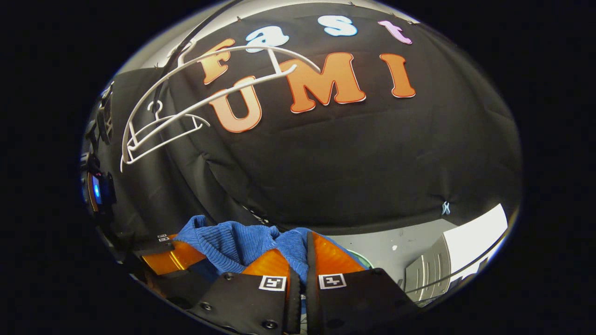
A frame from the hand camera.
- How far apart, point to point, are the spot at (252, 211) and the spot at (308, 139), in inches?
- 32.1 inches.
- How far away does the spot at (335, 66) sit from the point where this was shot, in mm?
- 545 millimeters.
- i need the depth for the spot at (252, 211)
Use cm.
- 115.6 centimeters.
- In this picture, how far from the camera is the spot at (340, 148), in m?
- 0.786 meters.
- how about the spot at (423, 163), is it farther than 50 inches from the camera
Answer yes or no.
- No.
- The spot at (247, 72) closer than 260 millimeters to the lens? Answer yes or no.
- No.
